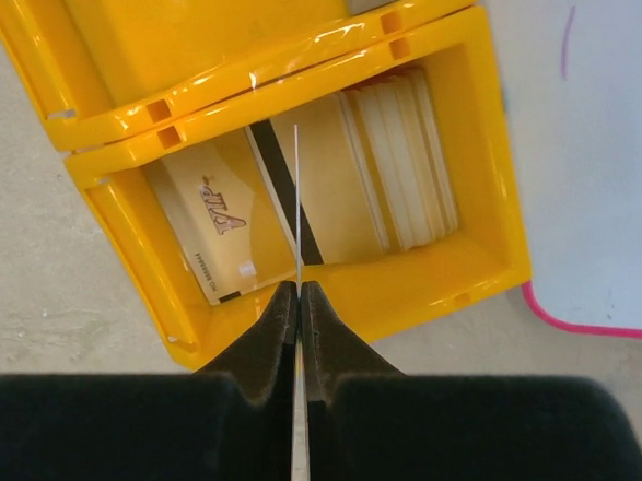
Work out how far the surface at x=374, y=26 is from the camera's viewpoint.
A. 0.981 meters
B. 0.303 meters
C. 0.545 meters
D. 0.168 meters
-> D
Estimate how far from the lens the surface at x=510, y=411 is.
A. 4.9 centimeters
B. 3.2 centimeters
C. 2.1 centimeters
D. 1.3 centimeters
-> B
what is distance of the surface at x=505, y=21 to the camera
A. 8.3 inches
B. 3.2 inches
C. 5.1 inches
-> A
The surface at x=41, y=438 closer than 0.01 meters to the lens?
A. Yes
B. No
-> B
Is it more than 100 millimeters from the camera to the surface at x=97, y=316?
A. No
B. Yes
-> B
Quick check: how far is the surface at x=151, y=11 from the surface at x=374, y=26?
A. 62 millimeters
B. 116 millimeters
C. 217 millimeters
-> B
